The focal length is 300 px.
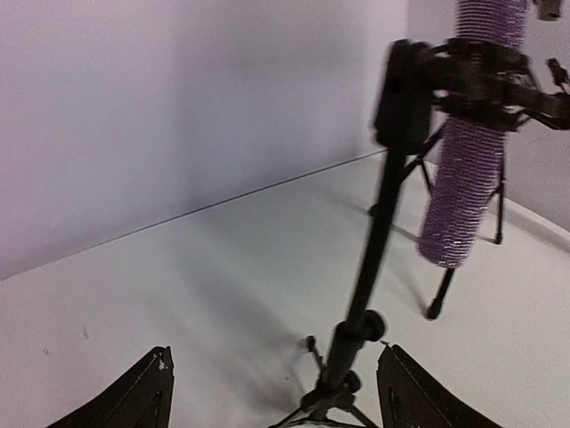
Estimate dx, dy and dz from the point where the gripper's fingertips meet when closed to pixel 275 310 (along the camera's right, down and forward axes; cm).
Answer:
(-0.1, 7.9, 28.7)

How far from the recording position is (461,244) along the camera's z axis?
162mm

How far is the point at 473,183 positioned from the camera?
5.82 inches

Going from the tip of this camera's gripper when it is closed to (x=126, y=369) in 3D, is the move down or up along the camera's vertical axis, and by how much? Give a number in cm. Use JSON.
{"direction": "down", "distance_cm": 13.2}

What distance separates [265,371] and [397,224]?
38.6 cm

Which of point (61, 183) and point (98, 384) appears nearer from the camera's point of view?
point (98, 384)

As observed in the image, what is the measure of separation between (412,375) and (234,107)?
57.0cm

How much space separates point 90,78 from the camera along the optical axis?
381 mm

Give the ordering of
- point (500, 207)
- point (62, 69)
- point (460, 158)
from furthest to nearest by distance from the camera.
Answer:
1. point (500, 207)
2. point (62, 69)
3. point (460, 158)

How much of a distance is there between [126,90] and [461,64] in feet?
1.586

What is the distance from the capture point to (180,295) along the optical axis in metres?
0.395

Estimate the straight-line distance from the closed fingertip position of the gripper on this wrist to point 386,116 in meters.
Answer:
0.097

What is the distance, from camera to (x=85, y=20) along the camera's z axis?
33.3 centimetres

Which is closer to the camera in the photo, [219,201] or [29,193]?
[29,193]

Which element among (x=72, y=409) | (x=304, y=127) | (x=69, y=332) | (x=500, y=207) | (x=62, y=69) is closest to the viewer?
(x=72, y=409)

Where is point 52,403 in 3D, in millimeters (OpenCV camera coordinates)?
(-253, 219, 227)

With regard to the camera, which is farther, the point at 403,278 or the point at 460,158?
the point at 403,278

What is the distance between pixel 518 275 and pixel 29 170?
2.807 ft

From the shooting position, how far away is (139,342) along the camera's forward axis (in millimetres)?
322

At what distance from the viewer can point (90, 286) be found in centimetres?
39.2

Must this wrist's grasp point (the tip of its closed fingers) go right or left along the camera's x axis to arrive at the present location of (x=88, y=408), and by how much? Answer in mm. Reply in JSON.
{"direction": "left", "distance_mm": 45}

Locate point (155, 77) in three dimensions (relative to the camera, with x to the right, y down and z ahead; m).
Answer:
(-0.203, -0.220, 0.448)

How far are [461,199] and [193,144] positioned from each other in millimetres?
490

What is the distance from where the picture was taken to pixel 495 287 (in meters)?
0.401

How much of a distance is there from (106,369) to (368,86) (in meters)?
0.867

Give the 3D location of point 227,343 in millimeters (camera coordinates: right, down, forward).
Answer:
(-58, 159, 333)

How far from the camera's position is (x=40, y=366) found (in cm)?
26.4
